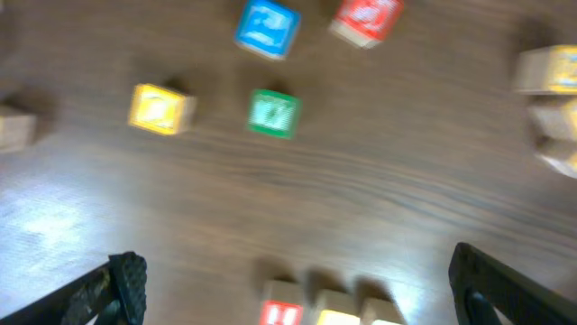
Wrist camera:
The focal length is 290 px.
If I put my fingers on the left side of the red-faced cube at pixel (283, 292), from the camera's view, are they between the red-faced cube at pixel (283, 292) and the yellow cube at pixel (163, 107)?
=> yes
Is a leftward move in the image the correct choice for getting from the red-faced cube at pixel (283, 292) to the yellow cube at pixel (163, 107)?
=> yes
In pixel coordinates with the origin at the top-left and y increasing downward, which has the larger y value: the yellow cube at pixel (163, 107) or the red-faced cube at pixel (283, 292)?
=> the red-faced cube
